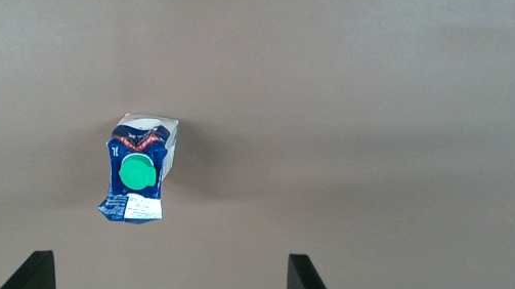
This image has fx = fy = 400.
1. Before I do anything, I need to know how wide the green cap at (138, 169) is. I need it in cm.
Maybe 3.4 cm.
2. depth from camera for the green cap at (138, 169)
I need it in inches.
I'd say 14.6 in.
